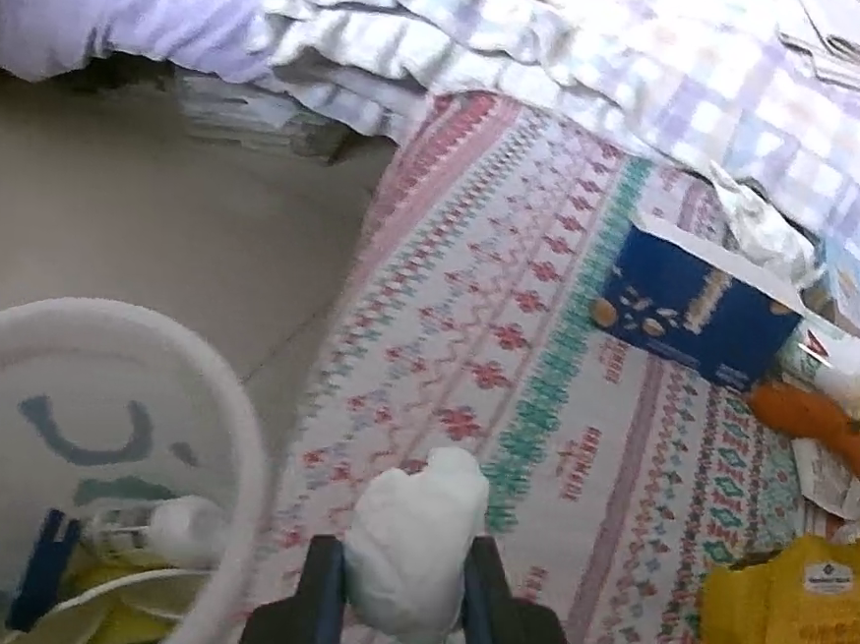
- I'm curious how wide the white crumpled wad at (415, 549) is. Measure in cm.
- 2.4 centimetres
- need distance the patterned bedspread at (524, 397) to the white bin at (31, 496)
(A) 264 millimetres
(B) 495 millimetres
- A
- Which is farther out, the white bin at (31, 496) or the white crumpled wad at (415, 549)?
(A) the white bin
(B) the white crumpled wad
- A
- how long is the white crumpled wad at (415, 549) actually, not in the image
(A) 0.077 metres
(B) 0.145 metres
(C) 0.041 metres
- C
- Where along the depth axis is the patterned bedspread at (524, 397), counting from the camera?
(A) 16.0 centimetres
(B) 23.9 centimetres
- B
